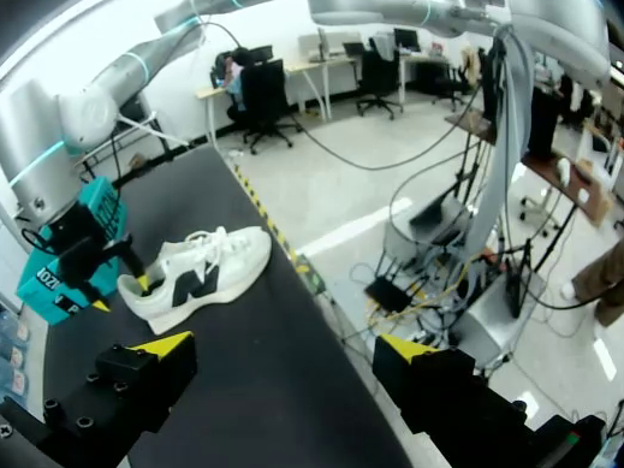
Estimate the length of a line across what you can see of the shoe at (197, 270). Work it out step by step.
Real size ≈ 11.6 cm
Endpoints: (184, 242), (212, 302)
Size in pixels = √((212 - 184)² + (302 - 242)²) = 66 px
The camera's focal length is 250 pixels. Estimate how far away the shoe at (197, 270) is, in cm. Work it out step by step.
Distance = focal length × real size / size in pixels = 250 × 11.6 / 66 = 43.9 cm
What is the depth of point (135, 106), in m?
2.06
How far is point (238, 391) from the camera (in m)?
0.32
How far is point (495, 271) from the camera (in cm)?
81.2
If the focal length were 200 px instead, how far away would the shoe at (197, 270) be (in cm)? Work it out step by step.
Distance = focal length × real size / size in pixels = 200 × 11.6 / 66 = 35.2 cm
